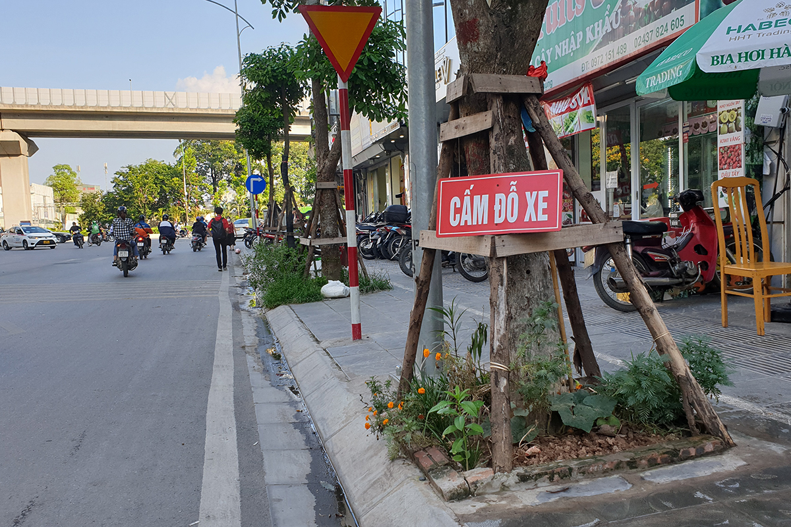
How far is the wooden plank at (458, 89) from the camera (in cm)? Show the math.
Edges: (467, 76), (446, 102)
True size: about 19.7 cm
Size in the image = sqrt((467 - 446)^2 + (102 - 76)^2) = 33 px
Focal length: about 620 px
Distance from the camera = focal length * true size / size in the image = 620 * 19.7 / 33 = 370.1 cm
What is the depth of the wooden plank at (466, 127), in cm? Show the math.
Edges: (439, 133), (493, 118)
True size: about 32.3 cm
Size in the image = sqrt((493 - 439)^2 + (133 - 118)^2) = 56 px
Distance from the camera = focal length * true size / size in the image = 620 * 32.3 / 56 = 357.6 cm
